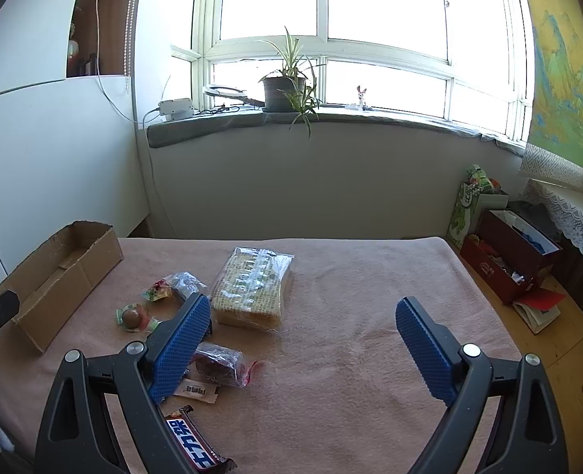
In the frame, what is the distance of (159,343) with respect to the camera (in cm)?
7.1

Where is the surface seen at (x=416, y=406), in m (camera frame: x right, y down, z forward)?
(0.114, 0.159, 0.170)

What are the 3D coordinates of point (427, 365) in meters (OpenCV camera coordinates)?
(0.048, 0.046, 0.071)

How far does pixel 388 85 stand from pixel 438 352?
162.4cm

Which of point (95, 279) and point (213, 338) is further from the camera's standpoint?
point (95, 279)

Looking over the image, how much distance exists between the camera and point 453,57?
3.570 ft

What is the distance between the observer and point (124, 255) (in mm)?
386

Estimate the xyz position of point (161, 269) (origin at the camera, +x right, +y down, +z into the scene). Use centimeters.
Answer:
(-20.7, 5.3, 35.6)

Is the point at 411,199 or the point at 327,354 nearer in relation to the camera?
the point at 327,354

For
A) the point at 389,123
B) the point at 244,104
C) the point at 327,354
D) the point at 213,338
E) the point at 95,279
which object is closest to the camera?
the point at 327,354

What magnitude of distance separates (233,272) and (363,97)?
132.0 cm

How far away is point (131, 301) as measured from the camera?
0.966 ft

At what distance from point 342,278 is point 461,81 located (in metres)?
1.756

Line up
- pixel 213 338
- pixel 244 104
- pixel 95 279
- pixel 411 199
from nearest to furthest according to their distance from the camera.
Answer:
pixel 213 338 < pixel 95 279 < pixel 411 199 < pixel 244 104

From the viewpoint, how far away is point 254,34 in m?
1.101

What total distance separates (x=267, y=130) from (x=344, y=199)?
332 millimetres

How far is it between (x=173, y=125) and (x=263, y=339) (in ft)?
2.375

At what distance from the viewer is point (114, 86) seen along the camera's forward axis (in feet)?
1.668

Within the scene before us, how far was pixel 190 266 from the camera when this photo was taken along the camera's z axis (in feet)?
1.201

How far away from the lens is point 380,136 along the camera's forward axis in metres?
0.702

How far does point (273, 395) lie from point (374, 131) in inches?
29.18

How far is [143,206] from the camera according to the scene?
0.792 m

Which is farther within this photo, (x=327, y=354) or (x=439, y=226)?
(x=439, y=226)
